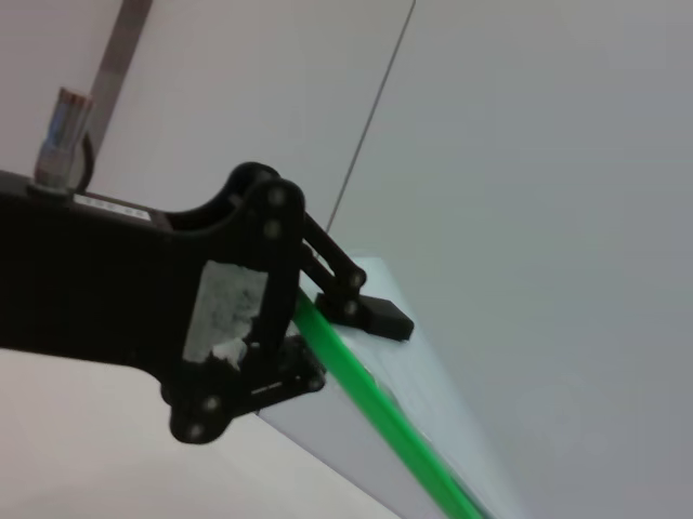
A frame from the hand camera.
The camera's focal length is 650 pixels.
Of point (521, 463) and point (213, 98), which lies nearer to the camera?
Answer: Point (521, 463)
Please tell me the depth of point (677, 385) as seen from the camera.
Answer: 35.9cm
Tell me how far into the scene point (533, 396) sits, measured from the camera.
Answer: 40.3cm
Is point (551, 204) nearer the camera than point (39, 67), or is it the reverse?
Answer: Point (551, 204)
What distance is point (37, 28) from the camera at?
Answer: 63.3cm
